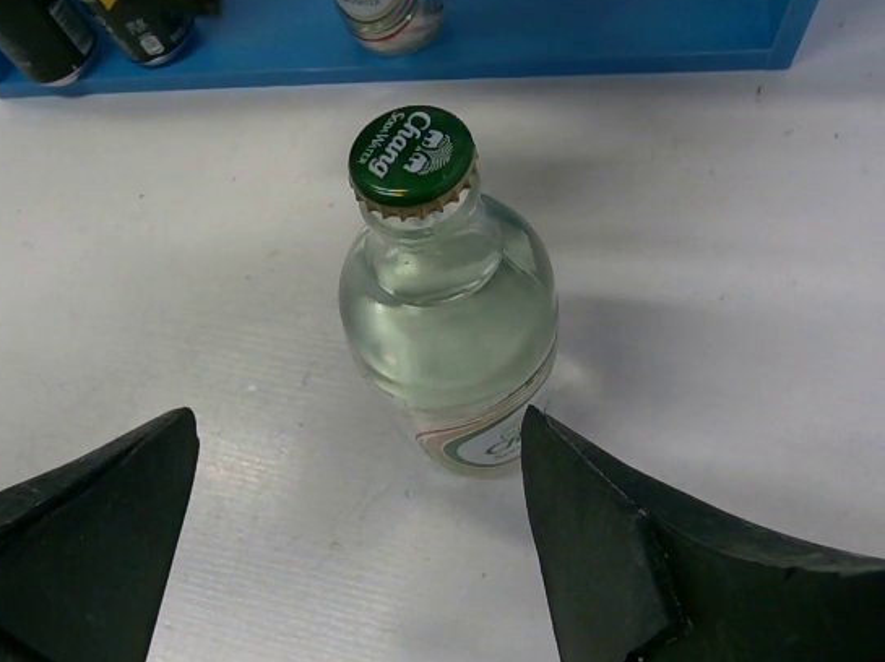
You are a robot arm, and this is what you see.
From where the picture was taken, the green cap located at (414, 156) is about 5.3 in away.
From the image, the width of the green cap located at (414, 156) is estimated at 1.1 in.
A straight line from the dark can located at (46, 36) to the green cap located at (414, 156) would be 14.8 in long.
